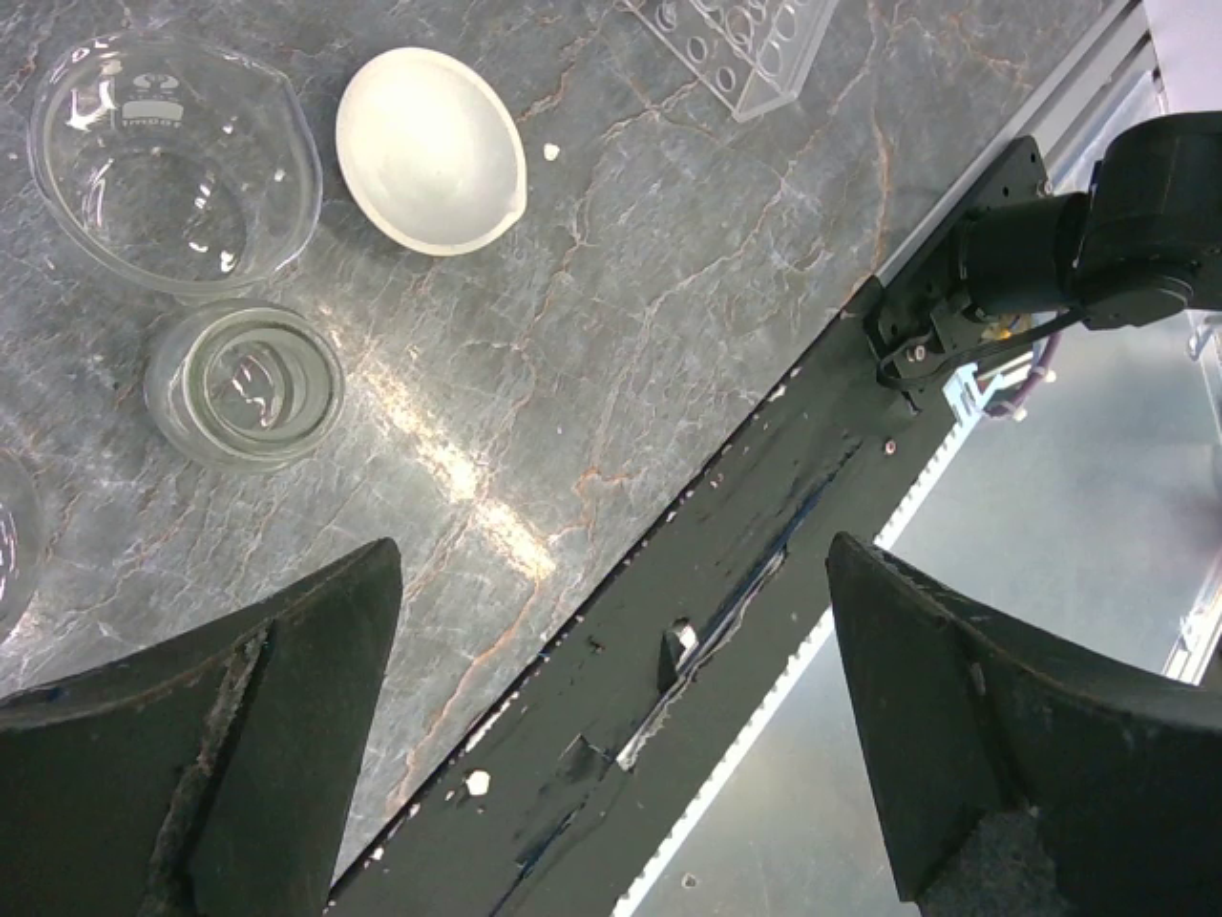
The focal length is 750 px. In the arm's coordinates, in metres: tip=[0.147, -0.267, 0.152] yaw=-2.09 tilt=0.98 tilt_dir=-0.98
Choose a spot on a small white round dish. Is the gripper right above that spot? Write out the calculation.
Small white round dish: at (426, 134)
Where the gripper would land: (396, 501)
Error right in the picture ≈ 0.006 m
Error up in the picture ≈ 0.126 m
Picture right, in the arm's axes = (cos(yaw), sin(yaw)) = (cos(-2.09), sin(-2.09)) = (-0.496, -0.868)
Picture up, in the arm's axes = (-sin(yaw), cos(yaw)) = (0.868, -0.496)
Move = error right × picture right + error up × picture up = 0.006 × (-0.496, -0.868) + 0.126 × (0.868, -0.496) = (0.106, -0.068) m
New position = tip + move = (0.147, -0.267) + (0.106, -0.068) = (0.253, -0.335) m
Distance to move = √(0.106² + (-0.068)²) = 0.126 m
Lined up (within 0.02 m)? 0.126 ≥ 0.02, so no
